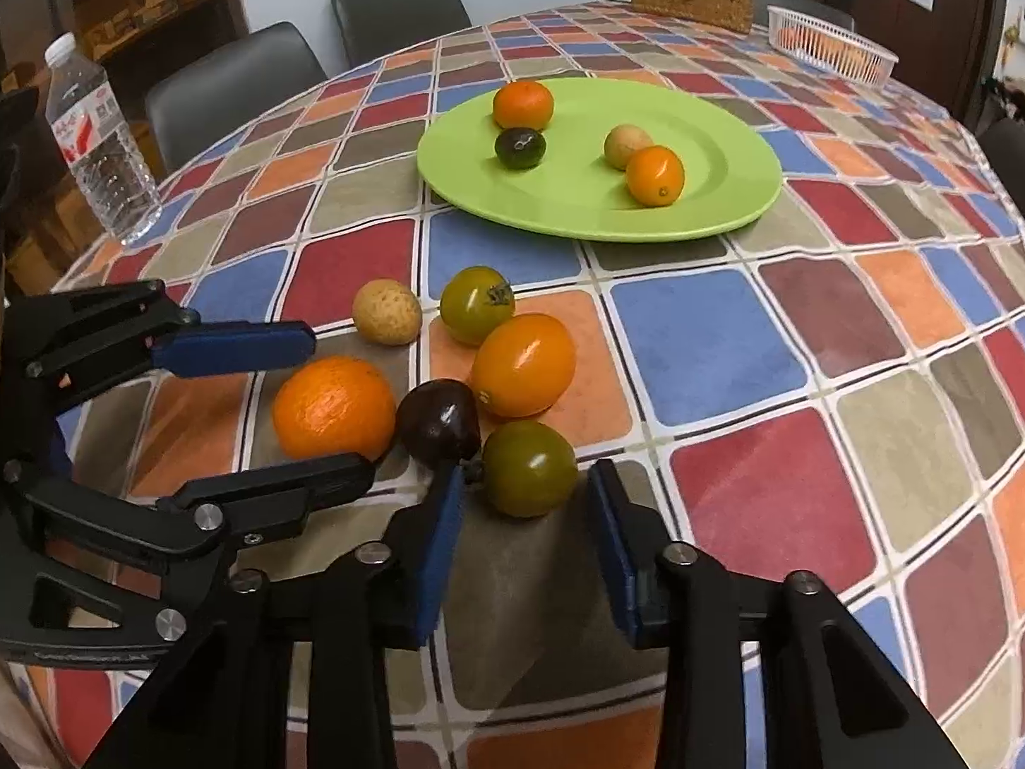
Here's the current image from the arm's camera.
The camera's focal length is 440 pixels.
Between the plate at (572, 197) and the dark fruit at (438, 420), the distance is 5.7 inches.
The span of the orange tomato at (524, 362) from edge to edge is 1.4 inches.
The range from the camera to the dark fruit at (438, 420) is 4.9 inches.
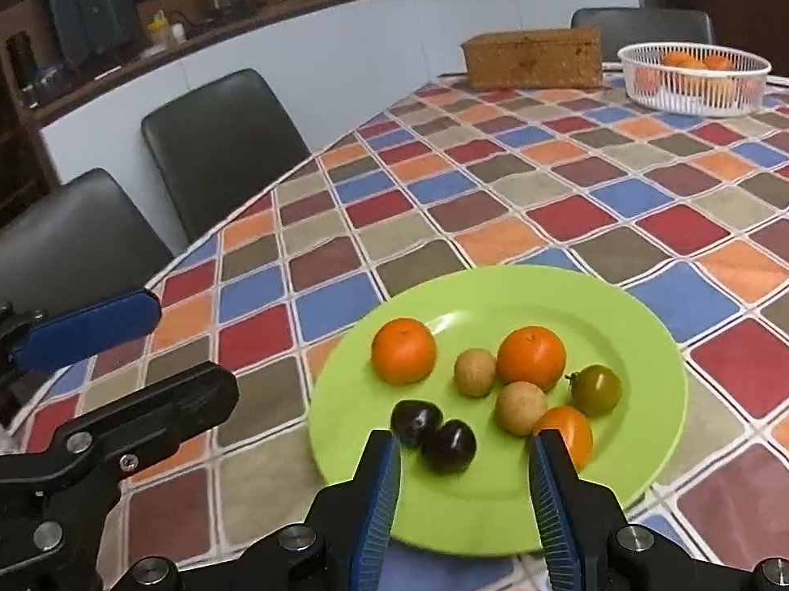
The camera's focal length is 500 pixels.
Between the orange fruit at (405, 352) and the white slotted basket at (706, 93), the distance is 25.0 inches.
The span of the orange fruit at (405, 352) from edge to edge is 1.6 inches.
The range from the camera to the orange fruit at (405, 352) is 11.7 inches.
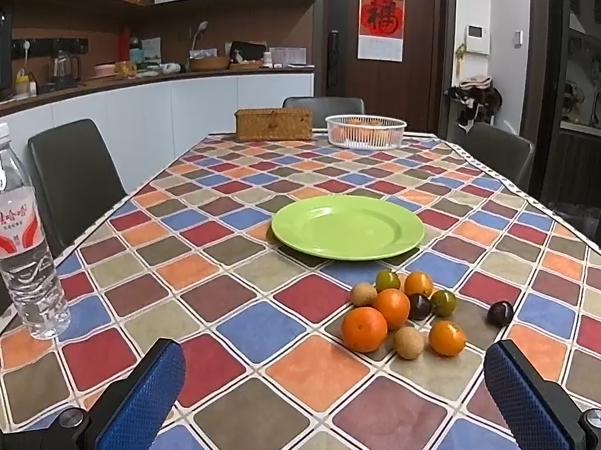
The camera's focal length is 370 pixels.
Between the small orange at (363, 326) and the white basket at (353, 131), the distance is 33.4 inches.
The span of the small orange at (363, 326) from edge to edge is 1.6 inches.
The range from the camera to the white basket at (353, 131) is 41.6 inches.
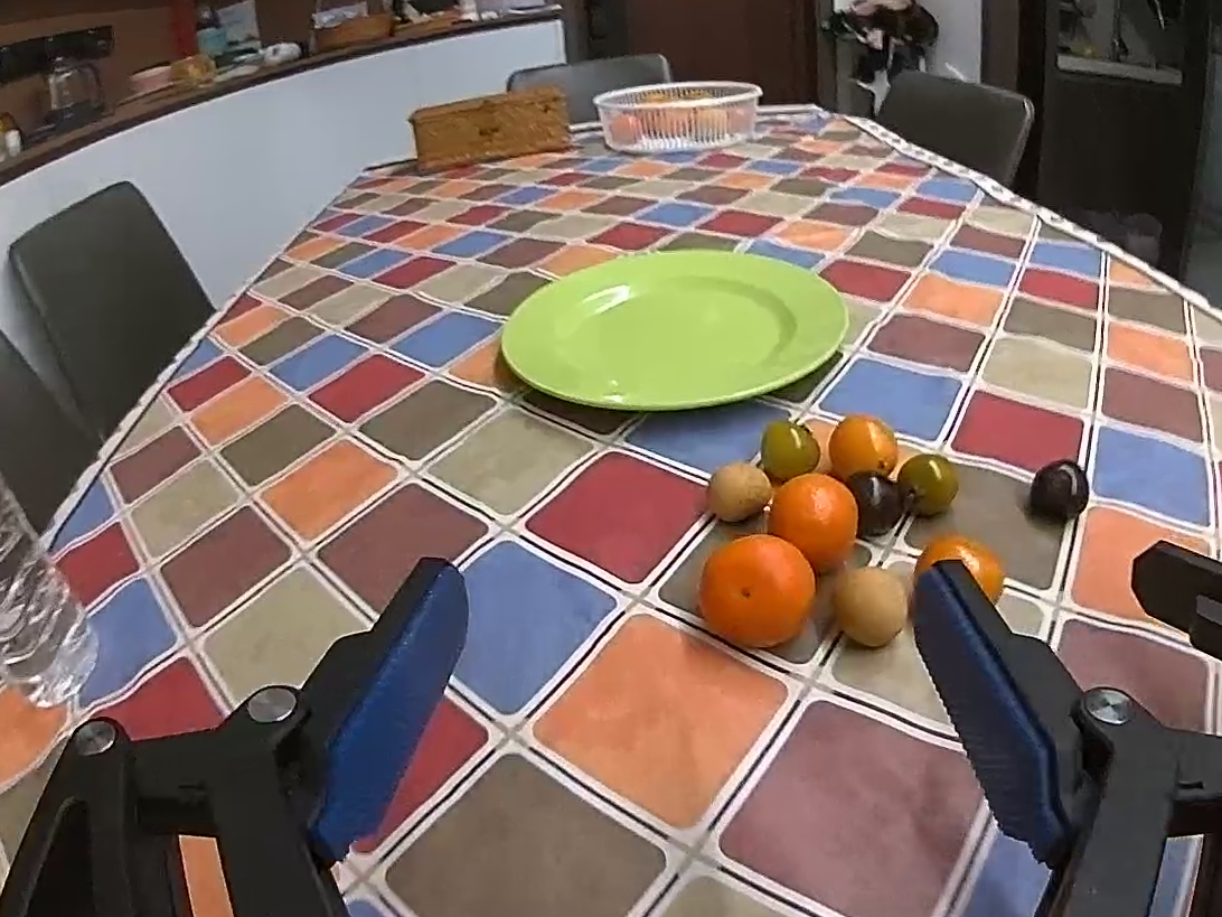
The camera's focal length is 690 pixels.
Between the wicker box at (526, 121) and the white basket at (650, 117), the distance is 8.5 inches.
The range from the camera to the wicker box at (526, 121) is 40.0 inches.
